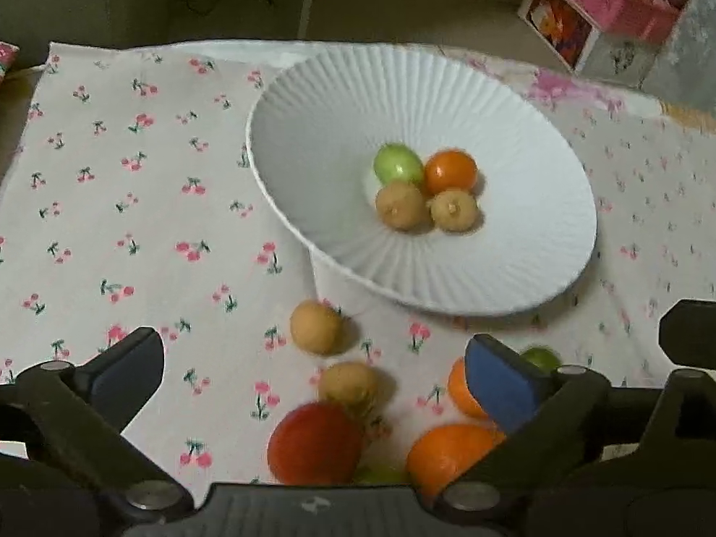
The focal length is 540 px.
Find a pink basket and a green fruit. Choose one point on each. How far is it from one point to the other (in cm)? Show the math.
Pink basket: at (620, 2), depth ≈ 100.2 cm
Green fruit: at (398, 163), depth ≈ 31.4 cm
Difference in the image plane ≈ 77.7 cm
Depth difference = 100.2 - 31.4 = 68.8 cm
Straight-line distance = √(difference in the image plane² + depth difference²) = √(77.7² + 68.8²) = 103.8 cm
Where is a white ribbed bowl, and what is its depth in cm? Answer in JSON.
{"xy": [440, 277], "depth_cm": 26.8}
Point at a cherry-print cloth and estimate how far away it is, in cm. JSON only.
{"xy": [129, 183], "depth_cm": 31.0}
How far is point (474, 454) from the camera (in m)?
0.199
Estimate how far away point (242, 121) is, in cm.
36.1
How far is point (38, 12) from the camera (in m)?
0.334
